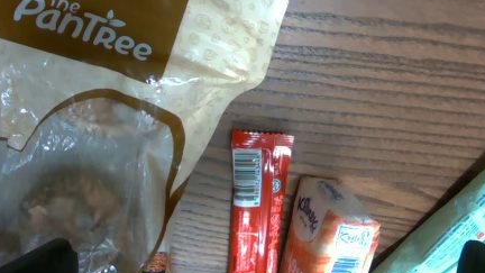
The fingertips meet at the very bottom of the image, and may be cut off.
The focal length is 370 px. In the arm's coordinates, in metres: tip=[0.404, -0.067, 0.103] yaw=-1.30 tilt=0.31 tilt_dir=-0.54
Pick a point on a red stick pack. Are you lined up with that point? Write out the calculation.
Red stick pack: pixel (259, 148)
Going straight down, the gripper lands at: (214, 145)
Offset right in the image: about 0.023 m
Offset up in the image: about -0.001 m
Image right, in the arm's axes = (cos(yaw), sin(yaw)) = (cos(-1.30), sin(-1.30)) = (0.267, -0.964)
Image up, in the arm's axes = (-sin(yaw), cos(yaw)) = (0.964, 0.267)
Move = offset right * image right + offset up * image up = 0.023 * (0.267, -0.964) + (-0.001) * (0.964, 0.267) = (0.005, -0.022) m
Goal = tip + move = (0.404, -0.067) + (0.005, -0.022) = (0.409, -0.089) m
Distance to move = sqrt(0.005^2 + (-0.022)^2) = 0.023 m
Lined up (within 0.02 m)? 0.023 >= 0.02, so no
